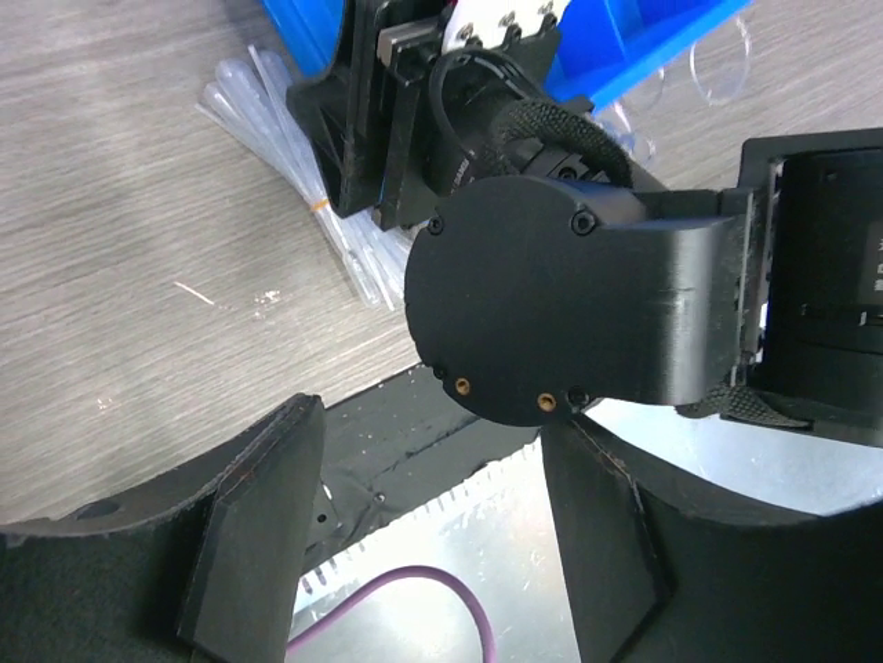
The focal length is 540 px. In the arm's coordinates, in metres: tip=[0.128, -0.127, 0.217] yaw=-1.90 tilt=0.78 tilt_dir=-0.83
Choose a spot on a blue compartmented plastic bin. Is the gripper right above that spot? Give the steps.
Blue compartmented plastic bin: at (604, 58)
Where the gripper would land: (290, 300)
Offset right in the picture ≈ 0.189 m
Offset up in the picture ≈ 0.146 m
Picture right, in the arm's axes = (cos(yaw), sin(yaw)) = (cos(-1.90), sin(-1.90)) = (-0.323, -0.946)
Picture up, in the arm's axes = (-sin(yaw), cos(yaw)) = (0.946, -0.323)
Move = offset right × picture right + offset up × picture up = 0.189 × (-0.323, -0.946) + 0.146 × (0.946, -0.323) = (0.077, -0.226) m
Target = tip + move = (0.128, -0.127) + (0.077, -0.226) = (0.205, -0.353) m
Length of the move = √(0.077² + (-0.226)²) = 0.239 m
Lined up (within 0.02 m)? 0.239 ≥ 0.02, so no
